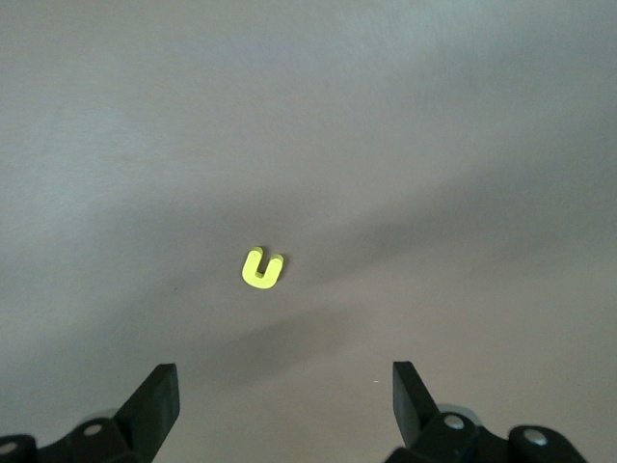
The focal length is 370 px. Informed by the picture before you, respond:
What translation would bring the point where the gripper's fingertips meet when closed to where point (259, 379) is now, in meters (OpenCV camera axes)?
(-0.027, 0.050, 0.115)

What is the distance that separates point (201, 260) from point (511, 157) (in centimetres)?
21.2

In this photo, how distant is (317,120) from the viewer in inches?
8.88

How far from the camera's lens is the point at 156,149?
22.9 centimetres

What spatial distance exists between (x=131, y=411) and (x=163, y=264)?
0.147 m

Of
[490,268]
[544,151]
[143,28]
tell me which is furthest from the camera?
[490,268]

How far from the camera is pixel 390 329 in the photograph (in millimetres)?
268

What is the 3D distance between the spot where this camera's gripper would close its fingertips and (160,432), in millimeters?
55

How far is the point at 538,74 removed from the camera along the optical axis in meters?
0.220

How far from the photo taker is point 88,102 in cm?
22.1

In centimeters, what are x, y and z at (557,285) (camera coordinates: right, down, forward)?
(17.4, 3.7, 26.0)

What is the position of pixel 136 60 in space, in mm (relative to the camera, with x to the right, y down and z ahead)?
(-101, -100, 214)

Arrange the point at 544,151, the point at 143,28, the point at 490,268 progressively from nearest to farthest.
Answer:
the point at 143,28, the point at 544,151, the point at 490,268

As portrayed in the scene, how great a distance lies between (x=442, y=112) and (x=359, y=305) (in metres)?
0.137

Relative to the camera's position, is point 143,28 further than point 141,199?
No

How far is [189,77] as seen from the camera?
0.714 feet

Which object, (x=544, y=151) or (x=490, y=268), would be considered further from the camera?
(x=490, y=268)

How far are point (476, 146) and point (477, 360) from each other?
15.7cm

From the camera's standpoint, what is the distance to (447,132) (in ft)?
0.750

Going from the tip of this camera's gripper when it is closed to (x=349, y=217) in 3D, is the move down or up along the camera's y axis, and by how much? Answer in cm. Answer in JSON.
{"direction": "up", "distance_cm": 7.0}

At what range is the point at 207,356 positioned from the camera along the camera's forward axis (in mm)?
272

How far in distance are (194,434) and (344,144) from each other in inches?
9.86

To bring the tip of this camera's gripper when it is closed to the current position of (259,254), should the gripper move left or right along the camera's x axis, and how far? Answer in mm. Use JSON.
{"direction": "left", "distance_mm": 22}

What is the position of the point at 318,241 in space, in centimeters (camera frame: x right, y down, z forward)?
(0.5, 0.6, 24.8)

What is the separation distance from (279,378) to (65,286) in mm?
164

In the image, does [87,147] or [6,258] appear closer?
[87,147]

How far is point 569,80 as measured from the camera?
0.221 metres
